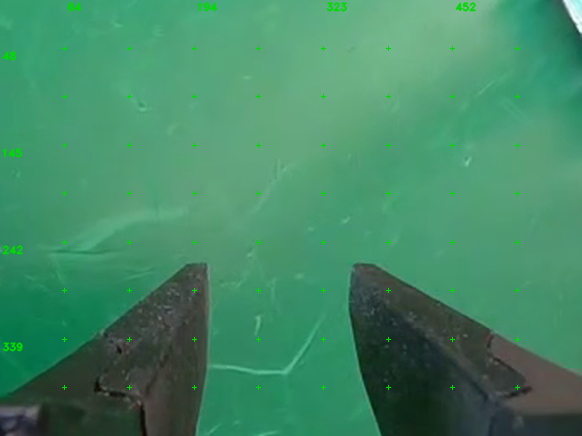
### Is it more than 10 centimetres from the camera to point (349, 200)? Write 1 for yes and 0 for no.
1

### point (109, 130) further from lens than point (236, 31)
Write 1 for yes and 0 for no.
0

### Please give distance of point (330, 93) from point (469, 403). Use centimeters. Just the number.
14.6

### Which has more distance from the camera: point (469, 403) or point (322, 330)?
point (322, 330)

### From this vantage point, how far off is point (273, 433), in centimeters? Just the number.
17.5

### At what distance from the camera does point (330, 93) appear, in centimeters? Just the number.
19.6

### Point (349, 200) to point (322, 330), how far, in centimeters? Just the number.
4.6

